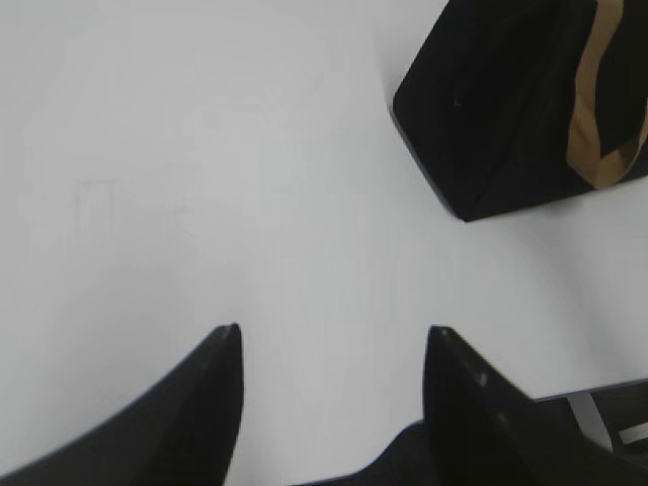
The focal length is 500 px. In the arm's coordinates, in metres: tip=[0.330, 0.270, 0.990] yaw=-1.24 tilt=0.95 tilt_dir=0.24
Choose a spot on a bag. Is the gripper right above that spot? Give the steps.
Bag: at (516, 112)
Where the gripper would land: (283, 479)
Error right in the image ≈ 0.129 m
Error up in the image ≈ 0.199 m
Image right, in the arm's axes = (cos(yaw), sin(yaw)) = (cos(-1.24), sin(-1.24)) = (0.325, -0.946)
Image up, in the arm's axes = (-sin(yaw), cos(yaw)) = (0.946, 0.325)
Move = error right × image right + error up × image up = 0.129 × (0.325, -0.946) + 0.199 × (0.946, 0.325) = (0.230, -0.057) m
Target = tip + move = (0.330, 0.270) + (0.230, -0.057) = (0.560, 0.213) m
Distance to move = √(0.230² + (-0.057)²) = 0.237 m
Lined up (within 0.02 m)? 0.237 ≥ 0.02, so no
